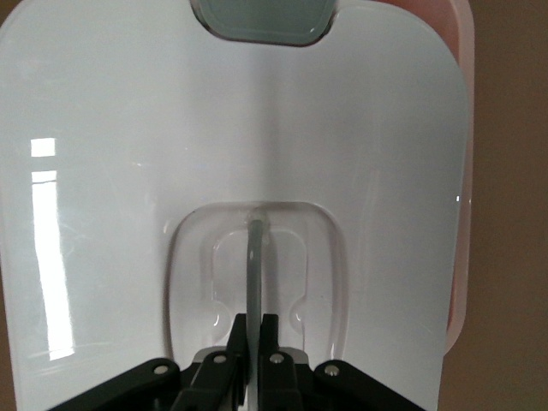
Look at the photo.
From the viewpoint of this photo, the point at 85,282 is 188 mm away.
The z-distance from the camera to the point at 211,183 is 195 mm.
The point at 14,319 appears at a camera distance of 183 mm.
